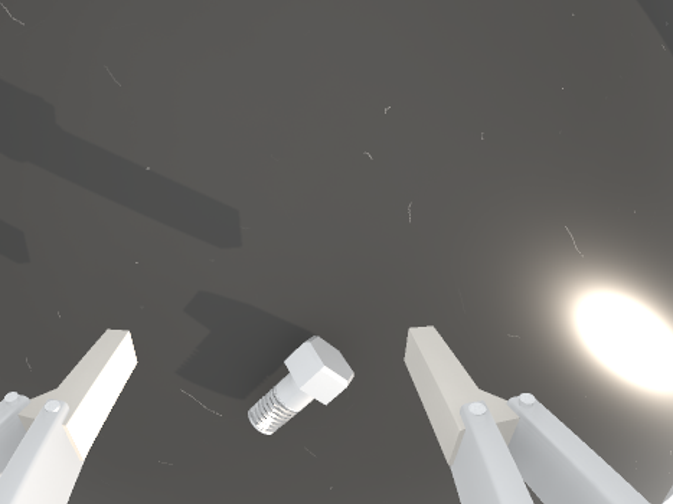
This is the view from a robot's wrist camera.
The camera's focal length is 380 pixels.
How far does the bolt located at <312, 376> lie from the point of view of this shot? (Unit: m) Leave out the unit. 0.141
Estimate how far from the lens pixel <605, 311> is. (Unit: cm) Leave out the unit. 19.4
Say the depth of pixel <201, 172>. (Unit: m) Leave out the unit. 0.134
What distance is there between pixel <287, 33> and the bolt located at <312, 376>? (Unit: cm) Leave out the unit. 12.8
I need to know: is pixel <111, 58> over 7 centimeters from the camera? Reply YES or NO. YES
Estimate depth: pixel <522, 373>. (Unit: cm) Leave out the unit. 19.6
